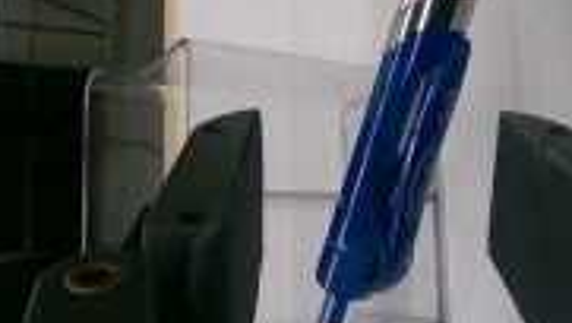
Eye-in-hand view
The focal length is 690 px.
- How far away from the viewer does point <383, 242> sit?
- 4.6 inches
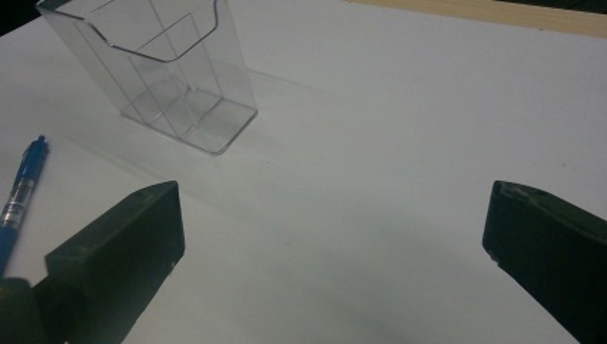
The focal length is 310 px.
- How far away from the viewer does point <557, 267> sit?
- 2.7 inches
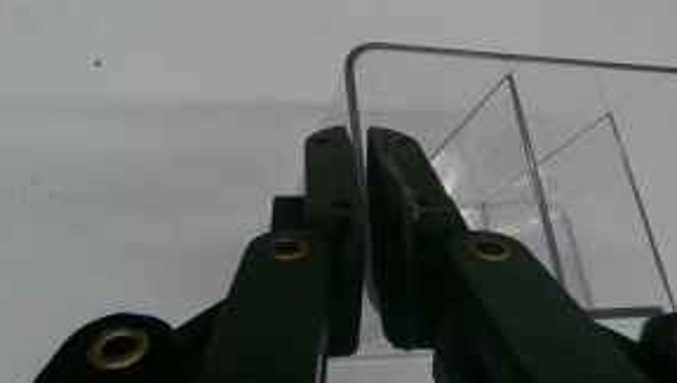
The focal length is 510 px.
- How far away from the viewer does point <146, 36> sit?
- 8.7 inches
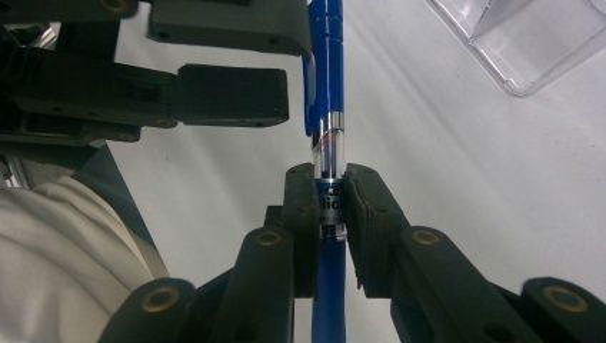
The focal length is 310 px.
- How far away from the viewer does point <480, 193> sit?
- 6.5 inches
